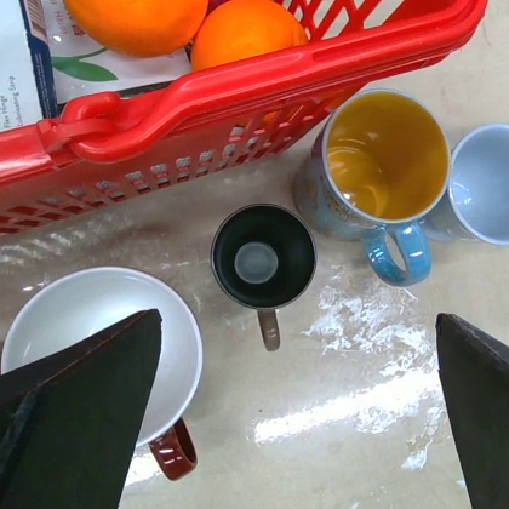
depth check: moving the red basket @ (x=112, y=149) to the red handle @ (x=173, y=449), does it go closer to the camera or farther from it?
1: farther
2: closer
1
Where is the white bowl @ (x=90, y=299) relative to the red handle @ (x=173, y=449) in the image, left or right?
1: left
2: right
1
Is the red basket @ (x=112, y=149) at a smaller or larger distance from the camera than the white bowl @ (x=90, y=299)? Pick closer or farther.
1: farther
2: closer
2
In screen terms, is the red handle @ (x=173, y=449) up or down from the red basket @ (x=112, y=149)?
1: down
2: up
1
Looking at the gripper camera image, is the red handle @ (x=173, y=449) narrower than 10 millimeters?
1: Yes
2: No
2
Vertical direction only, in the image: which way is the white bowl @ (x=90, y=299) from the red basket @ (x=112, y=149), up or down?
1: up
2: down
2
